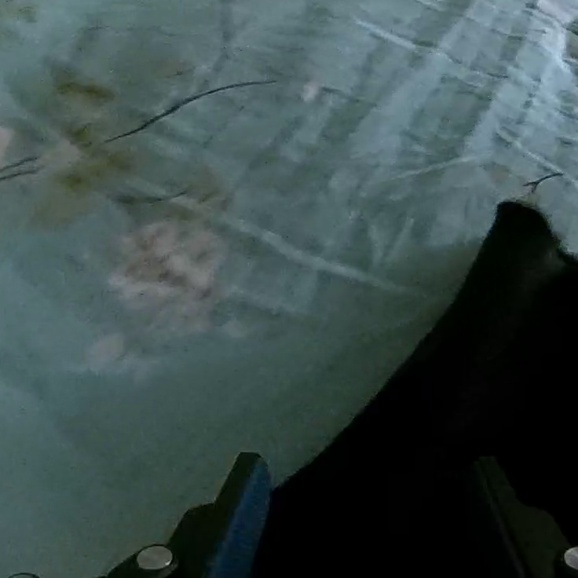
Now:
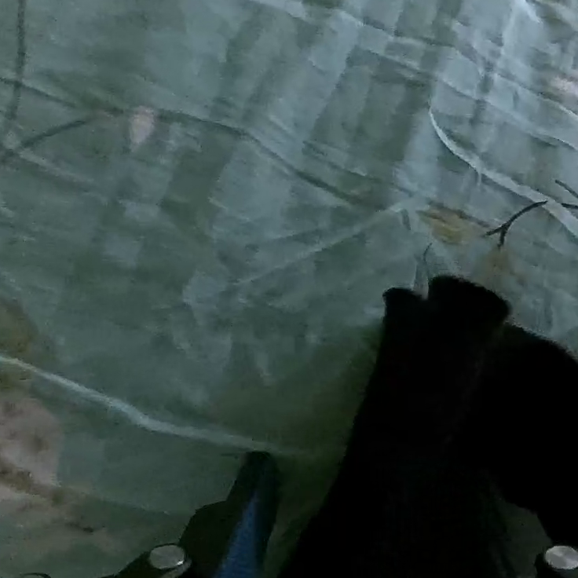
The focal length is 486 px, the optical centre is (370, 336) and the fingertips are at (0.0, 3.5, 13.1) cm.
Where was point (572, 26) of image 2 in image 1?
out of view
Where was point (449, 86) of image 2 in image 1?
[503, 101]
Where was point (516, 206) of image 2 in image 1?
[544, 173]
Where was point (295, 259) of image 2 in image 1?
[402, 176]
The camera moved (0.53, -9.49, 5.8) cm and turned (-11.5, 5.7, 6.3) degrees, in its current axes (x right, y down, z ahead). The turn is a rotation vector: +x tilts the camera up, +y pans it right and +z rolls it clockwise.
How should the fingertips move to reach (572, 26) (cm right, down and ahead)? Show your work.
Same point in image 1: out of view, so can't triangulate
Depth ≈ 18.9 cm
Right of the camera ≈ 10.0 cm
Down from the camera ≈ -15.4 cm
From the fingertips = (right, down, depth) − fingertips = (10.0, -15.4, 18.9) − (0.0, 3.5, 13.1) = (10.0, -18.9, 5.8) cm
Between the fingers? no
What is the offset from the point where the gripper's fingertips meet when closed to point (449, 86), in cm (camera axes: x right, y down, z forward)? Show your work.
Same point in image 1: (503, 101)
Lens distortion: too large to triangulate
Depth ≈ 16.3 cm
Right of the camera ≈ 3.0 cm
Down from the camera ≈ -9.4 cm
From the fingertips = (right, down, depth) − fingertips = (3.0, -9.4, 16.3) − (0.0, 3.5, 13.1) = (3.0, -12.9, 3.2) cm
Between the fingers? no
